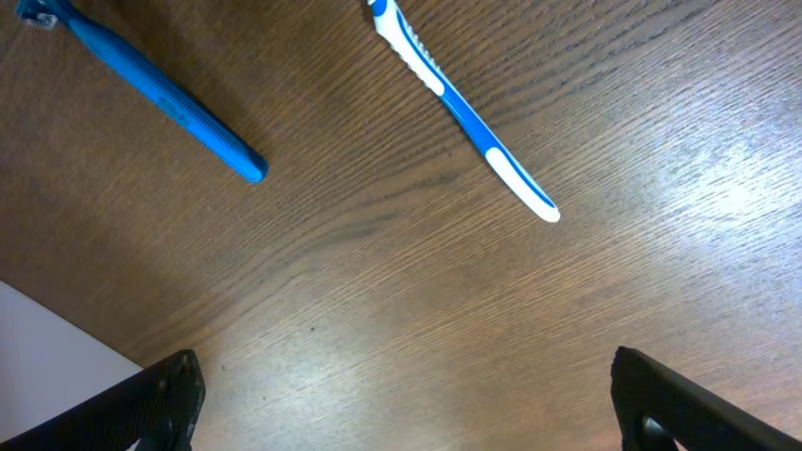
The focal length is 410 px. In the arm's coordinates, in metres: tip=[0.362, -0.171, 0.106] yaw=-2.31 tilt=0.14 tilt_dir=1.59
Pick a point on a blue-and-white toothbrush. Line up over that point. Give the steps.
Blue-and-white toothbrush: at (394, 29)
Where the gripper would land: (423, 177)
Gap right in the image ≈ -0.012 m
Gap up in the image ≈ 0.065 m
Image right, in the arm's axes = (cos(yaw), sin(yaw)) = (cos(-2.31), sin(-2.31)) = (-0.674, -0.739)
Image up, in the arm's axes = (-sin(yaw), cos(yaw)) = (0.739, -0.674)
Move = gap right * image right + gap up * image up = -0.012 * (-0.674, -0.739) + 0.065 * (0.739, -0.674) = (0.056, -0.035) m
Goal = tip + move = (0.362, -0.171) + (0.056, -0.035) = (0.418, -0.206) m
Distance to move = sqrt(0.056^2 + (-0.035)^2) = 0.066 m
Lined up before moving (within 0.02 m)? 0.066 >= 0.02, so no
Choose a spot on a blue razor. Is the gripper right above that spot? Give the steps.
Blue razor: at (182, 107)
Where the gripper would land: (423, 177)
Gap right in the image ≈ -0.105 m
Gap up in the image ≈ 0.033 m
Image right, in the arm's axes = (cos(yaw), sin(yaw)) = (cos(-2.31), sin(-2.31)) = (-0.674, -0.739)
Image up, in the arm's axes = (-sin(yaw), cos(yaw)) = (0.739, -0.674)
Move = gap right * image right + gap up * image up = -0.105 * (-0.674, -0.739) + 0.033 * (0.739, -0.674) = (0.095, 0.055) m
Goal = tip + move = (0.362, -0.171) + (0.095, 0.055) = (0.457, -0.116) m
Distance to move = sqrt(0.095^2 + 0.055^2) = 0.110 m
Lined up (within 0.02 m)? 0.110 >= 0.02, so no
